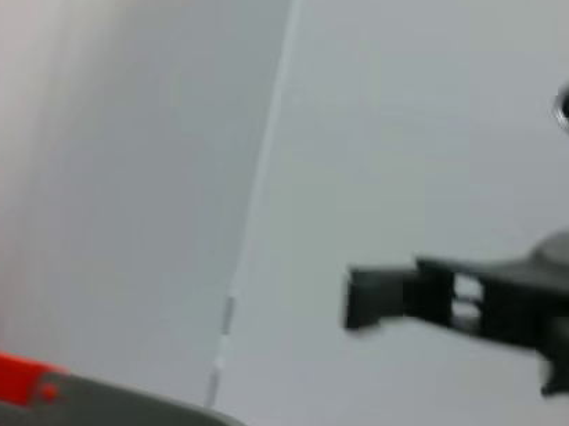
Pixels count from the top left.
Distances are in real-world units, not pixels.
d(point (319, 159), point (234, 139))	10.5 cm
point (346, 208) camera depth	92.7 cm
lens-to-point (2, 20) distance	54.9 cm
camera-nearest of point (151, 271) and point (319, 159)	point (151, 271)
point (234, 139) camera range	89.4 cm
depth at point (424, 180)	90.3 cm
depth reading for point (388, 363)	89.3 cm
